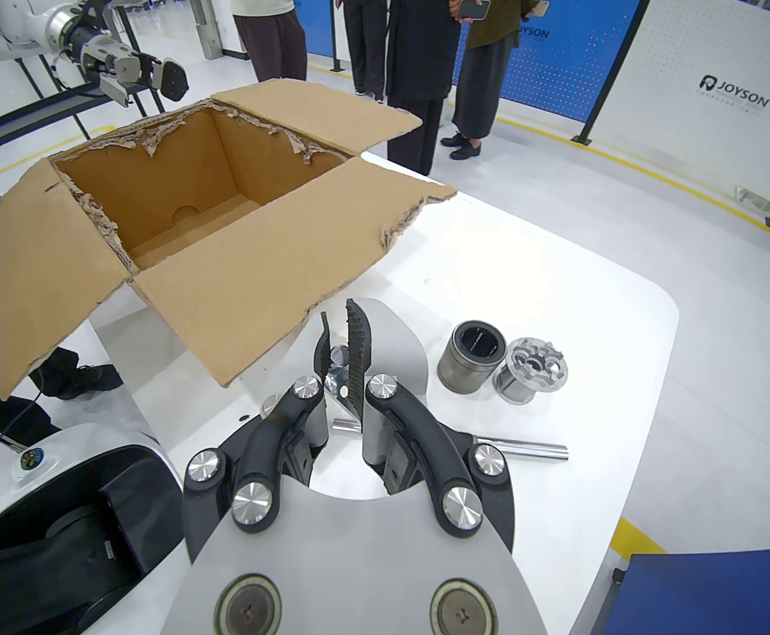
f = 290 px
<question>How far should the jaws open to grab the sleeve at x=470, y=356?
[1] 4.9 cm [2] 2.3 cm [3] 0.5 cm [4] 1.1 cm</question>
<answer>[1]</answer>
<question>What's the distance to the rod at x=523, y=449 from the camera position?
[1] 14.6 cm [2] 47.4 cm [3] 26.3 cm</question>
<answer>[3]</answer>
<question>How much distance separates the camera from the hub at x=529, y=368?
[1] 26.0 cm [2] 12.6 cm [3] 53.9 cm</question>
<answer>[1]</answer>
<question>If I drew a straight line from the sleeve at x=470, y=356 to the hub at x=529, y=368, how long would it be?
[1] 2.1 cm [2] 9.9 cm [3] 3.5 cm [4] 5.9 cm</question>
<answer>[4]</answer>
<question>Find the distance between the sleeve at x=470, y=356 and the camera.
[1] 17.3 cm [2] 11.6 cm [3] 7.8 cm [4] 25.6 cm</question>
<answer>[4]</answer>
